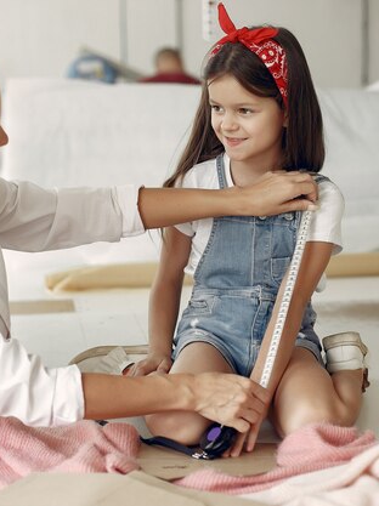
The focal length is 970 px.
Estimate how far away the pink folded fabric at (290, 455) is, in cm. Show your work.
Edges: (194, 489), (366, 433)
Actual span ≈ 24.4 cm
Apparent span = √((366 − 194)² + (489 − 433)²) = 181 px
Distance = focal length × actual span ÷ apparent span = 970 × 24.4 ÷ 181 = 130.8 cm
